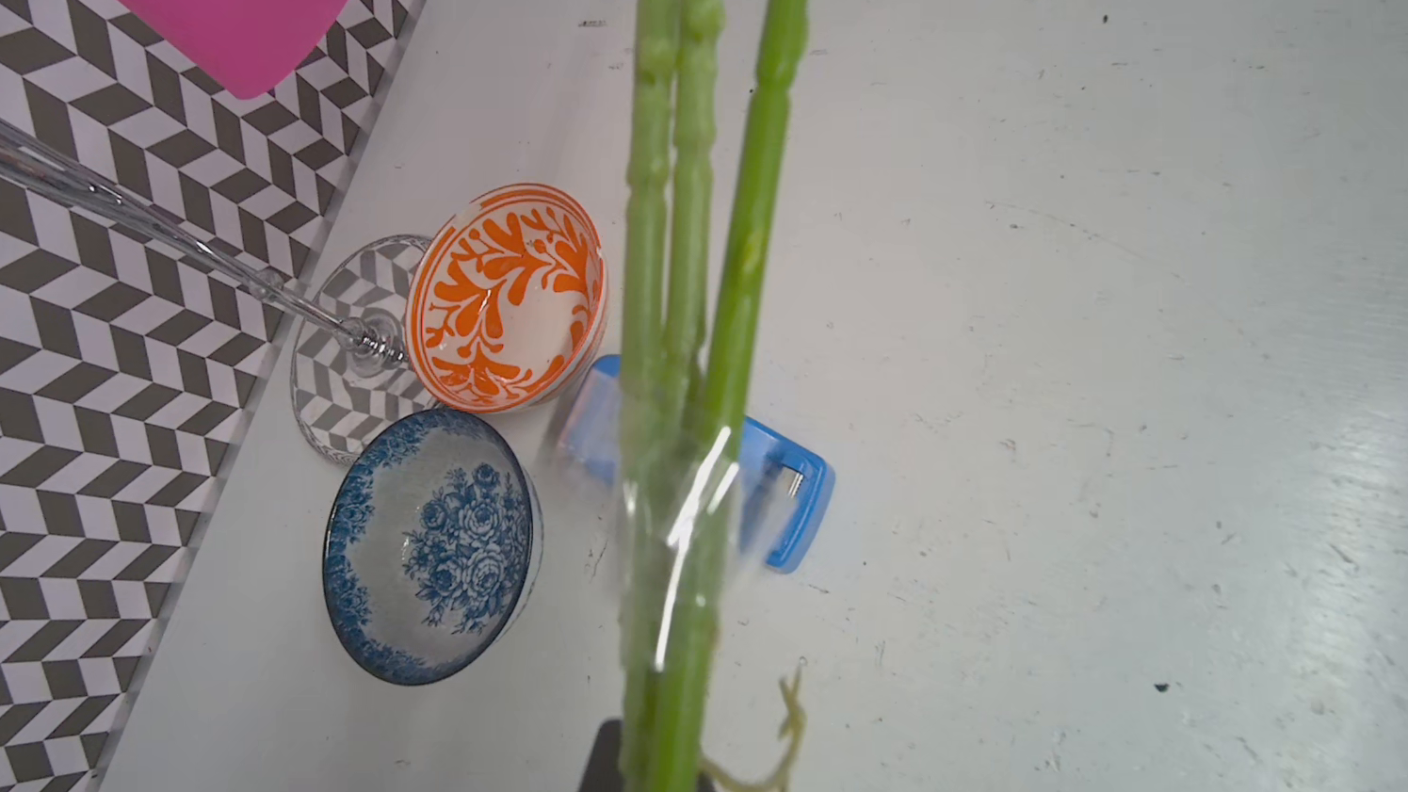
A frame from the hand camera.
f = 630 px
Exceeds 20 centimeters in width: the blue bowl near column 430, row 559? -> no
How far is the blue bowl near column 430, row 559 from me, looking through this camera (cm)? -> 33.2 centimeters
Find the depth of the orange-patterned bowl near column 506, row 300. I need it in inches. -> 14.0 inches
